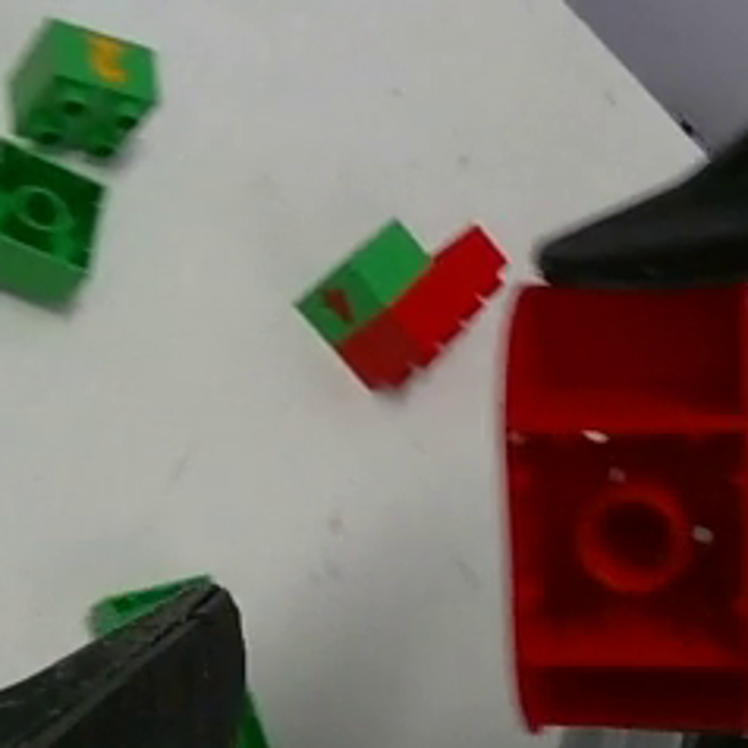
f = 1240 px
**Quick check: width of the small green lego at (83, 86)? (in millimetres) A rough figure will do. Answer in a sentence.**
For the small green lego at (83, 86), the width is 40 mm.

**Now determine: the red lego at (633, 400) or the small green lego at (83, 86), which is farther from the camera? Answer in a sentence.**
Given the red lego at (633, 400) and the small green lego at (83, 86), the farther one from the lens is the small green lego.

